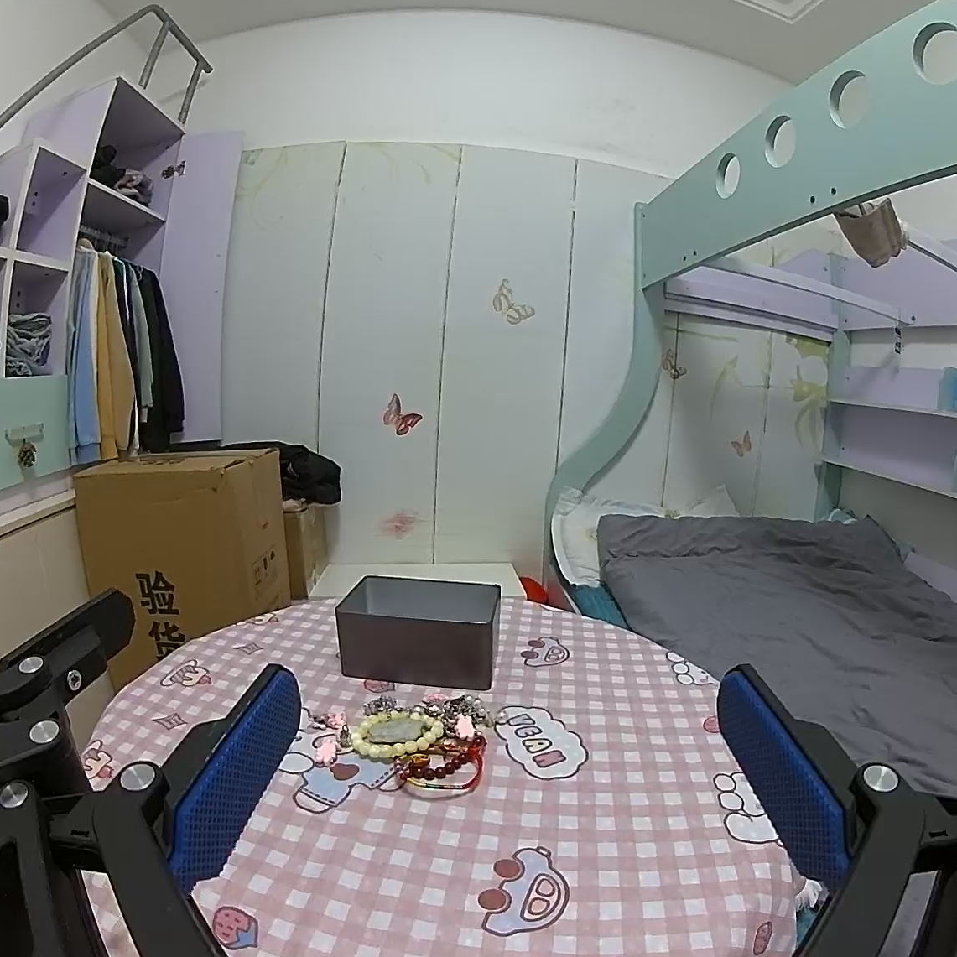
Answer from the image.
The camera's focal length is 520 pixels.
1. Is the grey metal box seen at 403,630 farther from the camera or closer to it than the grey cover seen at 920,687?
closer
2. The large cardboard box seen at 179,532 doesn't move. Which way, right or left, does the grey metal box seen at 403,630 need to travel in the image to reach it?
left
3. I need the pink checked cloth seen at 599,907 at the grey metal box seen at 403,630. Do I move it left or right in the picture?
left
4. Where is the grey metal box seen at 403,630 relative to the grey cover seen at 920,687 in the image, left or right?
left
